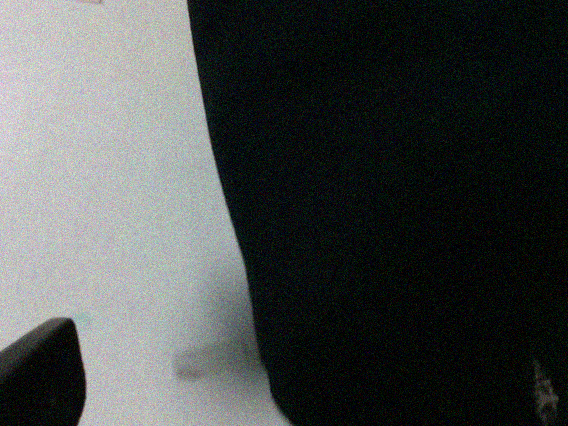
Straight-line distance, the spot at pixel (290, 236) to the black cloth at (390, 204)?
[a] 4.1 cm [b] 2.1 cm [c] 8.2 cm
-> a
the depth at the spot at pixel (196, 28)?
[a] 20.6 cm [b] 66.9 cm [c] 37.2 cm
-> a
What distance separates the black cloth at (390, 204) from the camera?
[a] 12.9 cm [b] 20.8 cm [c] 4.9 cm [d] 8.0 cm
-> b
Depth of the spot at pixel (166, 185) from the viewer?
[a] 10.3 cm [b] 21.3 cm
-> b
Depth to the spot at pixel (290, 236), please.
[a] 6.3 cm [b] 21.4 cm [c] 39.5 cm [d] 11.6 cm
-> b
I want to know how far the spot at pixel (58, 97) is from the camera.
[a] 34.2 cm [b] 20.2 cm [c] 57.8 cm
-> b
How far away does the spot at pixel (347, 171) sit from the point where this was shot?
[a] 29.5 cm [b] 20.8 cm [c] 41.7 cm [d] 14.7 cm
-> b
